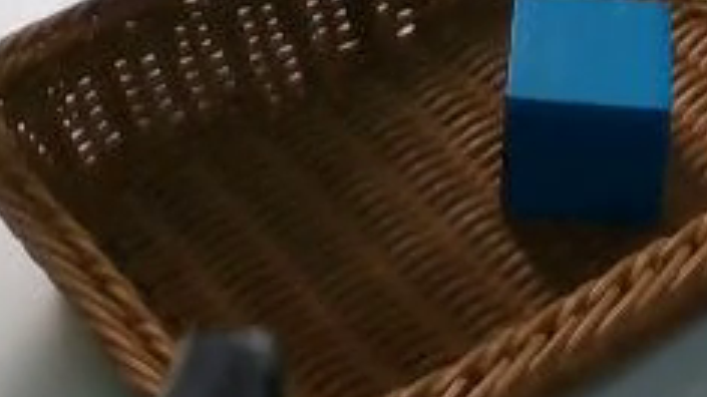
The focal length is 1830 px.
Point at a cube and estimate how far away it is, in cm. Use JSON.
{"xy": [588, 97], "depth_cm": 54.9}
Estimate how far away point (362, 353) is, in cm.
54.7
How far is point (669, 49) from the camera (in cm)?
56.5
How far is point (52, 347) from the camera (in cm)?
56.4
